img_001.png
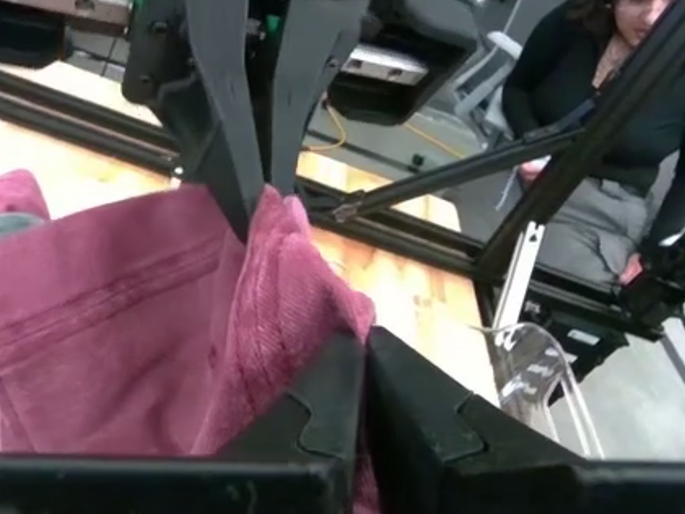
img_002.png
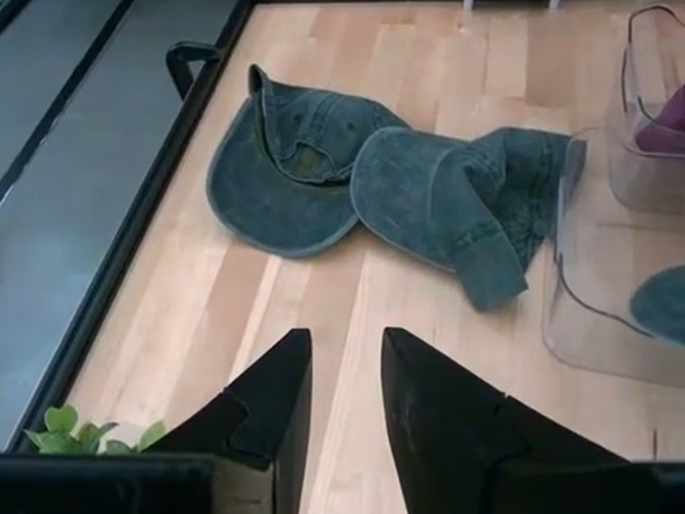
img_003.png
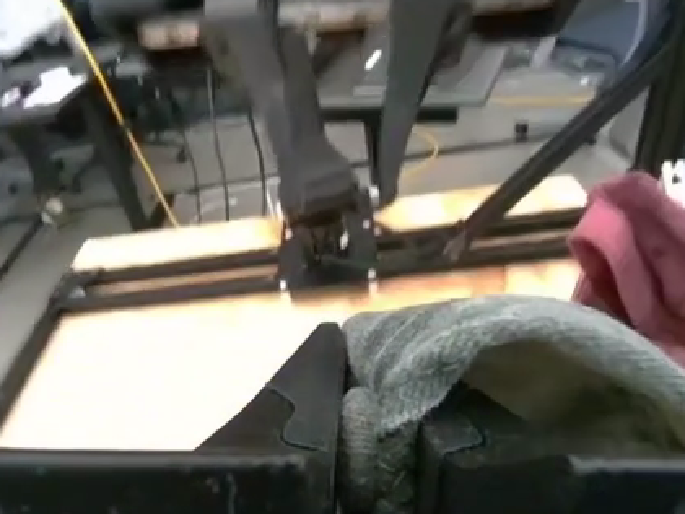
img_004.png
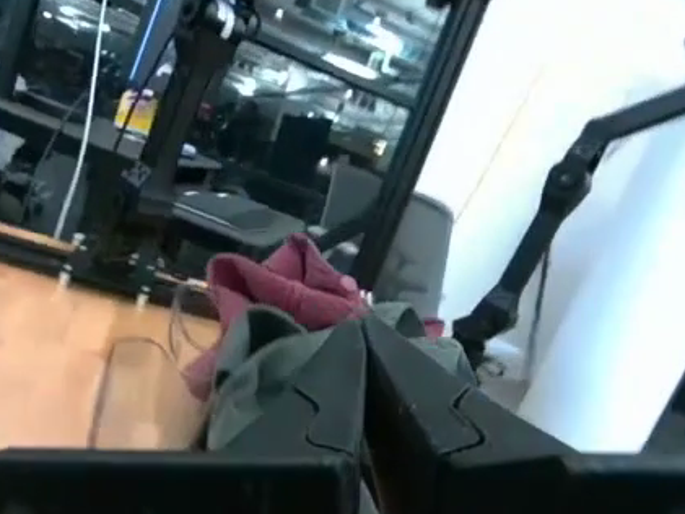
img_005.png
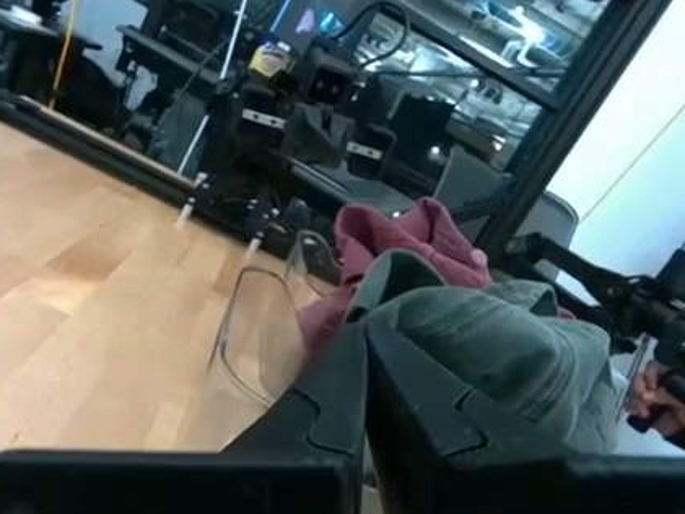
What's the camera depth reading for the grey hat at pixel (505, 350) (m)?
0.28 meters

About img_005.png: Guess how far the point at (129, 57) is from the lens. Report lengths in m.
1.27 meters

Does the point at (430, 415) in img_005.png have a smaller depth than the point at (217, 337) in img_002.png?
yep

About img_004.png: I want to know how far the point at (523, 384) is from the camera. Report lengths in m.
3.53 meters

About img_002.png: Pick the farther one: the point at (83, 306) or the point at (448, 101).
the point at (448, 101)

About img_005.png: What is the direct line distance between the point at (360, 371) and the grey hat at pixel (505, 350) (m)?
0.22 meters

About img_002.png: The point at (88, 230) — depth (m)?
1.68 meters

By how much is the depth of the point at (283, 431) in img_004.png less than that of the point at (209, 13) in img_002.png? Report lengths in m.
2.23 meters

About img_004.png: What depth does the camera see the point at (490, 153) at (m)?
3.31 meters

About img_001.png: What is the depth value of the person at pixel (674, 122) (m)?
1.26 meters

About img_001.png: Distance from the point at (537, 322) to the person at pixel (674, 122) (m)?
0.82 meters

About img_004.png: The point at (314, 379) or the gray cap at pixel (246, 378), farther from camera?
the gray cap at pixel (246, 378)

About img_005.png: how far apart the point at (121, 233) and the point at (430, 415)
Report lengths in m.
0.57 meters

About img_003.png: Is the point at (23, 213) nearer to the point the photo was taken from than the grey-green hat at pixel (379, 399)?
nope

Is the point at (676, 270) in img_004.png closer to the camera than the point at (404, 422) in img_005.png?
nope

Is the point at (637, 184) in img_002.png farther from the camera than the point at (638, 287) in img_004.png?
nope

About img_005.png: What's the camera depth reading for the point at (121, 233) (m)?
0.57 meters

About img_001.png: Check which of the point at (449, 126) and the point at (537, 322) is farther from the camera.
the point at (449, 126)

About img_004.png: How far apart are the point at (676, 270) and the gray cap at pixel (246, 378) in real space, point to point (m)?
3.38 meters

